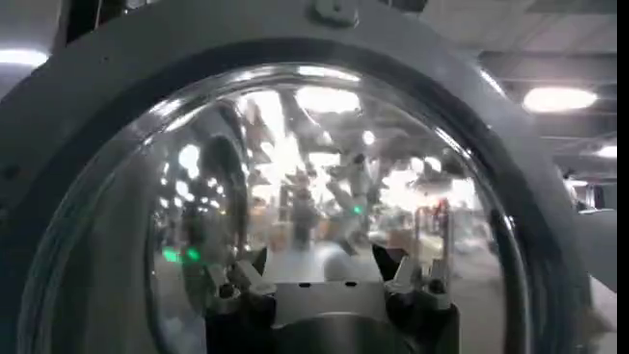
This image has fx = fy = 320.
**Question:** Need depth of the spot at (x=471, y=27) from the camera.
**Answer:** ~448 cm

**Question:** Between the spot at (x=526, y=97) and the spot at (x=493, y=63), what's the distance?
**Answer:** ~100 cm

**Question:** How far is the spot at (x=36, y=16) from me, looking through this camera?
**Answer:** ~30 cm

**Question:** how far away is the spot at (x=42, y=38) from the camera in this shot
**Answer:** ~30 cm

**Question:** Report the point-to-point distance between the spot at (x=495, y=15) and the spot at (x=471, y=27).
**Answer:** ~35 cm

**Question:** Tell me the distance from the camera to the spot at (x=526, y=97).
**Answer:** ~589 cm

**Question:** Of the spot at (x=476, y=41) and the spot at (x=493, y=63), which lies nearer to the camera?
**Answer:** the spot at (x=476, y=41)

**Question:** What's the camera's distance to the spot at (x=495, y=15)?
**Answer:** ~418 cm

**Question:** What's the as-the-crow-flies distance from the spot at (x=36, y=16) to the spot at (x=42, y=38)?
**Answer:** ~2 cm

